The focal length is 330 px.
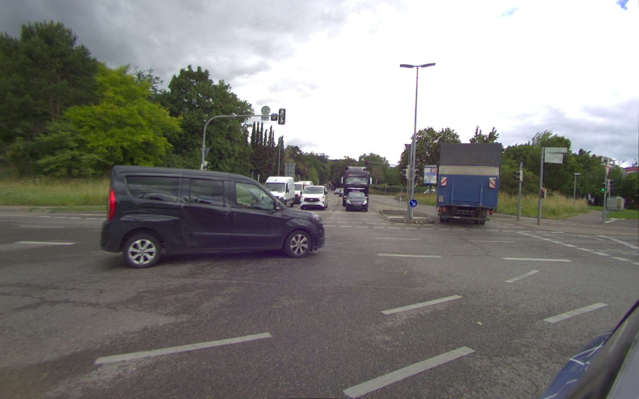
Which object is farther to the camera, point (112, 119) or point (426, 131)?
point (426, 131)

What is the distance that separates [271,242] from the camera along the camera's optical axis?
7.04m

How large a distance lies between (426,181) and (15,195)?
4750cm

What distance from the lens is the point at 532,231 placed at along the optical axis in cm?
1373

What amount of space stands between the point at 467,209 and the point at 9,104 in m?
38.0

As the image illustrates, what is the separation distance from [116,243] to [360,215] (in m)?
15.9

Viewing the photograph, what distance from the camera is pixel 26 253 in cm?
707

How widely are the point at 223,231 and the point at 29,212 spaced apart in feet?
50.7

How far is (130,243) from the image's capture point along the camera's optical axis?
19.5 feet

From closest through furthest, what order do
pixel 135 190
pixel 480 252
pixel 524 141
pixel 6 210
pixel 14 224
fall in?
pixel 135 190 → pixel 480 252 → pixel 14 224 → pixel 6 210 → pixel 524 141

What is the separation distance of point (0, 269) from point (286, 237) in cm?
505

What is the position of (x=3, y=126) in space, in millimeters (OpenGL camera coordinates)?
(-33118, 7079, -35052)

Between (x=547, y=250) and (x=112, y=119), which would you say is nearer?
(x=547, y=250)

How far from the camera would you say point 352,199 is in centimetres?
2517

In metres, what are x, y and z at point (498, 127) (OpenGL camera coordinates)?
(24.07, 8.63, -43.39)

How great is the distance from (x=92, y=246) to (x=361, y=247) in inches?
235

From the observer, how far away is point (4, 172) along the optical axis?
3019cm

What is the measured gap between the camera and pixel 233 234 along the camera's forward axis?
21.9 feet

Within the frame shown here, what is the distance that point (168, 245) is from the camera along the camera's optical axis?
620 cm

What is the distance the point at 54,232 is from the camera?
10200mm

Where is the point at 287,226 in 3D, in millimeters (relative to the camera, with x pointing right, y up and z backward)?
(-612, -650, -7147)

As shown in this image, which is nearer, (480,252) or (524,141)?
(480,252)

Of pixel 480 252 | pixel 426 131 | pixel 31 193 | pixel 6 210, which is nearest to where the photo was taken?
pixel 480 252
